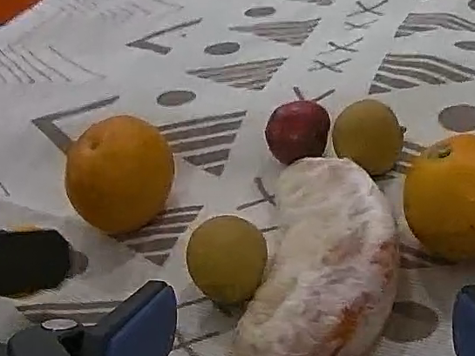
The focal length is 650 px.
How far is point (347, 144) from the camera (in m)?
0.228
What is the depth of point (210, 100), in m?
0.283
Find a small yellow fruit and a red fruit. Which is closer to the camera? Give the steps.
Small yellow fruit: at (228, 253), depth ≈ 19.4 cm
Red fruit: at (295, 131), depth ≈ 23.6 cm
Comparison: 19.4 < 23.6
Closer: small yellow fruit
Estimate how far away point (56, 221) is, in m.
0.247
